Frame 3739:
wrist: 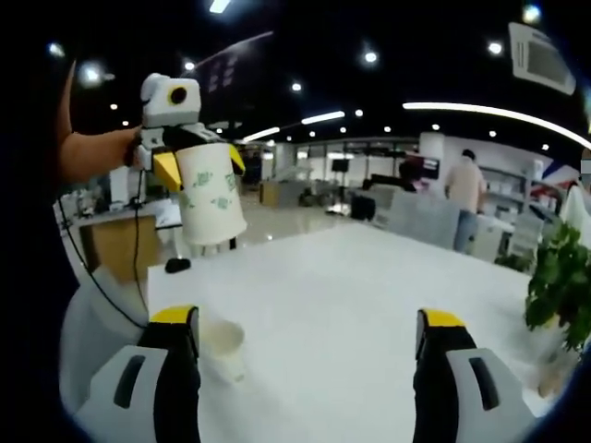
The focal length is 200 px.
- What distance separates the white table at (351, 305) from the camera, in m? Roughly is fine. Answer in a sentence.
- I'd say 0.5 metres.
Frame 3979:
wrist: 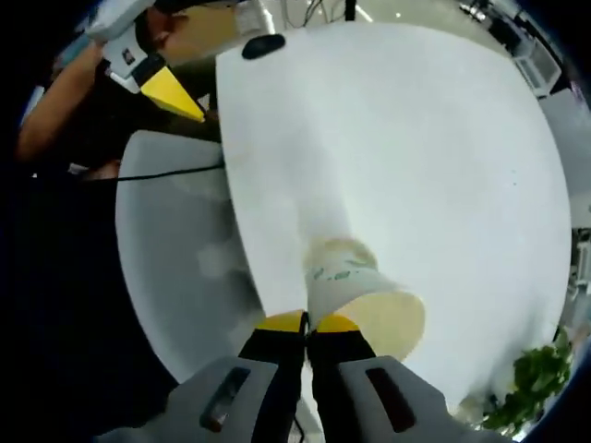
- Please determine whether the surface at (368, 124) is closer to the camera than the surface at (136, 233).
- no
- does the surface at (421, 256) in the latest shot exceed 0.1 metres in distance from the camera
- yes
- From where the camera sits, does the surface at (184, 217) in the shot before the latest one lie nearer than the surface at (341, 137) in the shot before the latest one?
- yes
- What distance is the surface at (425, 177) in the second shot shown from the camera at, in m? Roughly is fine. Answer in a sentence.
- I'd estimate 0.3 metres.
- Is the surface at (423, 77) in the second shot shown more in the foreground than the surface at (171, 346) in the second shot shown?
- no
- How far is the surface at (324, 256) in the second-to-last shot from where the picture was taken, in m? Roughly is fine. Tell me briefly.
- Roughly 0.8 metres.
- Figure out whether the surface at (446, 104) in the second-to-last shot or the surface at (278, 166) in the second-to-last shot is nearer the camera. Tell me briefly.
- The surface at (446, 104) in the second-to-last shot.
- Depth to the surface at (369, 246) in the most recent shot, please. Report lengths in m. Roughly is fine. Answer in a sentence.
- The camera is 0.3 metres from the surface at (369, 246) in the most recent shot.
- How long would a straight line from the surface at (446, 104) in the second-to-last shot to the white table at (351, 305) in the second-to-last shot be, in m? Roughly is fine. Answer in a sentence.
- I'd say 3.6 metres.
